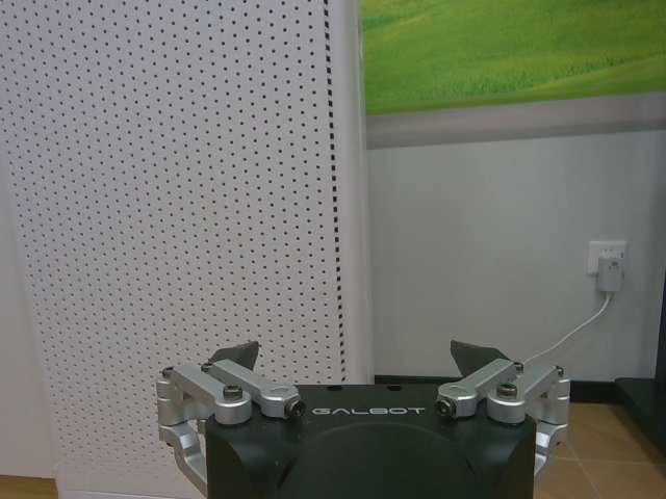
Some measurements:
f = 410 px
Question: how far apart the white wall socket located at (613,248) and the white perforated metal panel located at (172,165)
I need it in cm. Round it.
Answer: I get 101 cm.

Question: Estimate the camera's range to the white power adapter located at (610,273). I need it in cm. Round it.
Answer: That's 98 cm.

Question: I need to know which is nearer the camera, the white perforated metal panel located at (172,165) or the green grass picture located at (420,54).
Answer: The white perforated metal panel sits closer.

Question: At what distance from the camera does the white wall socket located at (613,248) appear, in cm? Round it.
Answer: 99 cm from the camera.

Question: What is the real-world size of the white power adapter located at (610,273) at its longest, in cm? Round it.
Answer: around 9 cm

